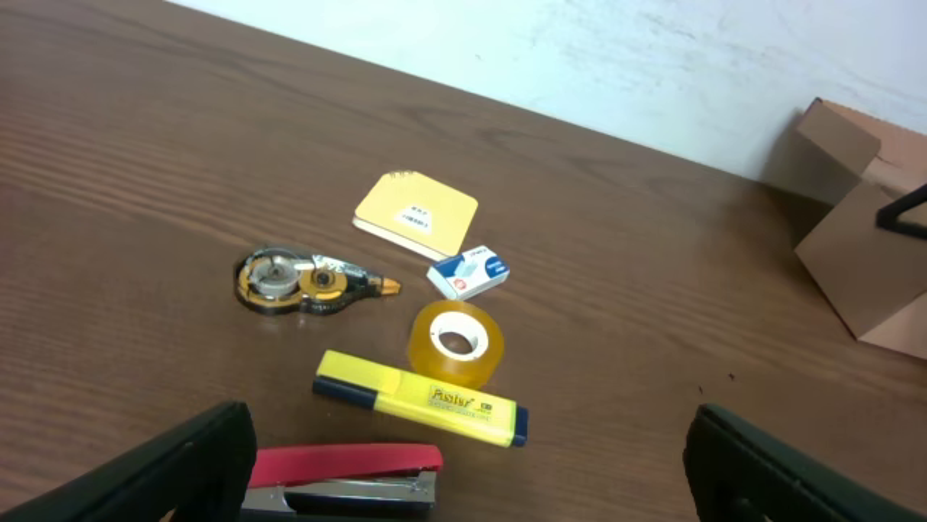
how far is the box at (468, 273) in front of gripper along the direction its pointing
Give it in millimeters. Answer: roughly 218 millimeters
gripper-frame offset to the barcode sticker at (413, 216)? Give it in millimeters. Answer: 40 millimeters to the left, 54 millimeters down, 264 millimeters forward
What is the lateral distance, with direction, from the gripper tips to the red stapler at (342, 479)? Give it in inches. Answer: 2 inches to the left
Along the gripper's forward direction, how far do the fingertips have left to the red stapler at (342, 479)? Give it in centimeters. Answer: roughly 7 centimeters
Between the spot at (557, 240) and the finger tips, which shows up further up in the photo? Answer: the spot at (557, 240)
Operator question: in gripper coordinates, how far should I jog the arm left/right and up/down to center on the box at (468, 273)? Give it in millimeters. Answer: 1 millimeter to the right, 78 millimeters down
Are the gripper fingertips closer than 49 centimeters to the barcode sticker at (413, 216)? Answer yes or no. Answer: yes
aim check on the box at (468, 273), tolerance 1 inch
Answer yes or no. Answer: no
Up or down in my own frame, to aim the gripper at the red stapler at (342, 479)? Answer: down
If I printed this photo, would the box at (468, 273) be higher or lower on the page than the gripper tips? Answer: higher
